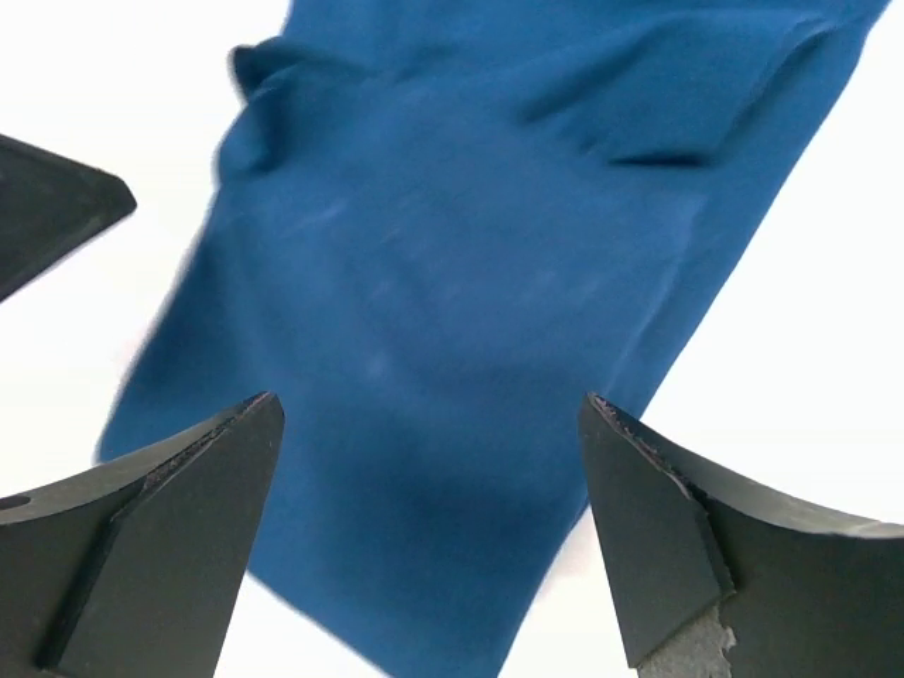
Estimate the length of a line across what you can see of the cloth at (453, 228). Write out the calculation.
Actual size ≈ 20.9 cm
Edge pixels: (244, 105), (674, 358)
Apparent size = √((674 − 244)² + (358 − 105)²) = 499 px
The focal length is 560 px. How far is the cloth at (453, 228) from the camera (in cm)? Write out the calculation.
Depth = focal length × actual size / apparent size = 560 × 20.9 / 499 = 23.5 cm
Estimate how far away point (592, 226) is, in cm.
21.8
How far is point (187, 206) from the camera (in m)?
0.257
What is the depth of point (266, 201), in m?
0.245
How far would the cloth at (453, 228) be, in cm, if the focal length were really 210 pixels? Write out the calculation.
Depth = focal length × actual size / apparent size = 210 × 20.9 / 499 = 8.8 cm
